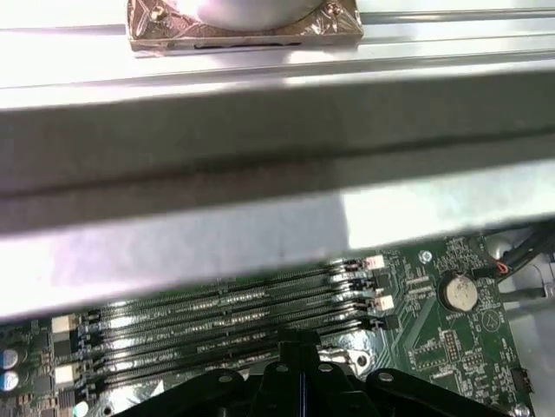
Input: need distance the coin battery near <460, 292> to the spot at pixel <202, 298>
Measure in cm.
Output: 14.4
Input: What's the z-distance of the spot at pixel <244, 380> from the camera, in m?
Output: 0.105
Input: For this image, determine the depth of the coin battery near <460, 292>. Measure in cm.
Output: 19.5
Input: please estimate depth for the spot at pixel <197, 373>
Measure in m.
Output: 0.167
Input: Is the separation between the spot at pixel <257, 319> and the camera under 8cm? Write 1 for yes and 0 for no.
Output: 0
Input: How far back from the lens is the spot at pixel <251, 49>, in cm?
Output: 23.3
